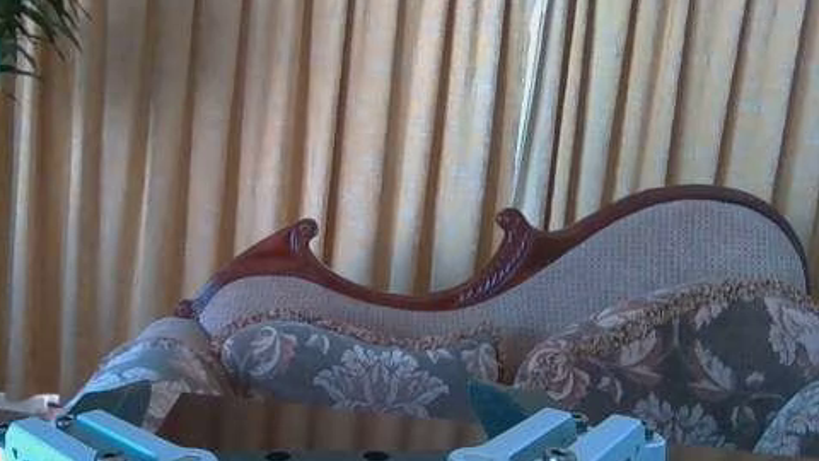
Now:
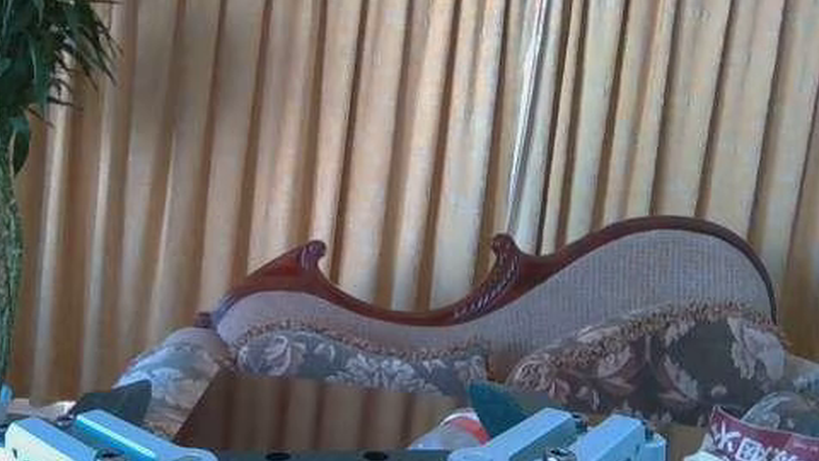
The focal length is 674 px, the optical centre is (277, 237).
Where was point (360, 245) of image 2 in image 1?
[355, 222]
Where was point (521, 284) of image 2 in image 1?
[532, 263]
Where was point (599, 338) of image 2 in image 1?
[621, 322]
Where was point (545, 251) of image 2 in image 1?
[554, 227]
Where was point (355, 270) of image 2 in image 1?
[350, 250]
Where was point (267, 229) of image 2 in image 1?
[254, 207]
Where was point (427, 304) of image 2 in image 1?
[427, 287]
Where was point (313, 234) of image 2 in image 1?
[303, 212]
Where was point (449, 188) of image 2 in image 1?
[450, 159]
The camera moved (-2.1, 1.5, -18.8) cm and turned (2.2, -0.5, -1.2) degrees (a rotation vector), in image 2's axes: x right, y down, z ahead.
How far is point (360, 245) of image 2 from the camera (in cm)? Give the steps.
Same point in image 1: (355, 222)
Lens distortion: small
Without the rotation = (355, 222) rotated by (-2.2, 0.5, 1.2) degrees = (361, 250)
Disparity in y = 250 - 245 = 5 px, too small to triangulate
Depth by eye ≈ 256.2 cm
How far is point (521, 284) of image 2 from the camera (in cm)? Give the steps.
Same point in image 1: (532, 263)
Lens distortion: small
Without the rotation = (532, 263) rotated by (-2.2, 0.5, 1.2) degrees = (538, 295)
Disparity in x = 538 - 521 = 17 px
Pixels from centre = 538 - 277 = 261 px
Depth = (focal length · move right - pixels from centre · move ahead) / disparity = (674 · (-2.1) - 261 · (-18.8)) / 17 = (-1415.4 - (-4906.8)) / 17 = 3491.4 / 17 = 205.4 cm
